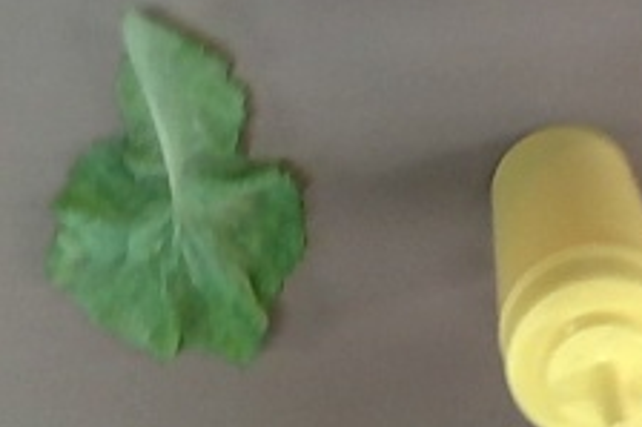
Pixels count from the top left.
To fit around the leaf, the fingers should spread 112 mm.
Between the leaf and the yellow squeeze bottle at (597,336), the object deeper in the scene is the leaf.
